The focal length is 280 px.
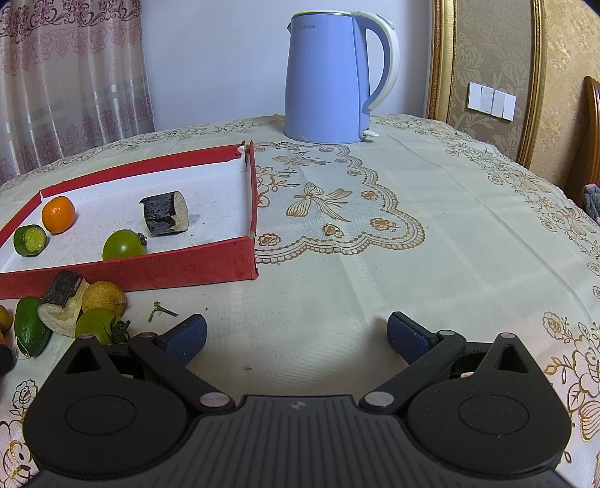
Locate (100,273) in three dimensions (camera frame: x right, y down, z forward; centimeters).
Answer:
(-13.2, 1.6, 15.4)

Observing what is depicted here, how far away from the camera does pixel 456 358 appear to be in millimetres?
73

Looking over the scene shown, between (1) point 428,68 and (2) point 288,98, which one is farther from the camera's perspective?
(1) point 428,68

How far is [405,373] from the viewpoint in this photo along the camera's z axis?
66mm

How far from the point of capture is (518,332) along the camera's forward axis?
0.452 ft

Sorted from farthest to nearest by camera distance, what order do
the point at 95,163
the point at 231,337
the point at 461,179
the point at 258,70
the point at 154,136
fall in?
the point at 258,70
the point at 154,136
the point at 95,163
the point at 461,179
the point at 231,337

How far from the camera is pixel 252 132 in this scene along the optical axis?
19.29 inches

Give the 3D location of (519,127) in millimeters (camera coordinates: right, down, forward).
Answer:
(727, -403, 635)

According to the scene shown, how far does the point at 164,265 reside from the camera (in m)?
0.161

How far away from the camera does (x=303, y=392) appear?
0.123 metres

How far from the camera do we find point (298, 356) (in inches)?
5.53

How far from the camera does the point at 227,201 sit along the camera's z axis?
10.61 inches

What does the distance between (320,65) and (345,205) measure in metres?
0.264

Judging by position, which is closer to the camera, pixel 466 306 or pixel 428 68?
pixel 466 306

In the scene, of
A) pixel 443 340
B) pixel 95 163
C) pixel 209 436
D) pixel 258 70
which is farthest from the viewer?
pixel 258 70

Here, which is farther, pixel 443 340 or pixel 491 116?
pixel 491 116

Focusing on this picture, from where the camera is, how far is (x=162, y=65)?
0.966m

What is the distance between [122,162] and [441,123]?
78.0 centimetres

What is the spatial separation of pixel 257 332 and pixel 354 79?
40.3 cm

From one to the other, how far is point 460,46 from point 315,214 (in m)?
0.824

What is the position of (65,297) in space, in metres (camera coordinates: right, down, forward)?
(-0.145, 0.030, 0.130)

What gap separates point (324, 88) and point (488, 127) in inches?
26.31

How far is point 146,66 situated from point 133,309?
1.365 meters
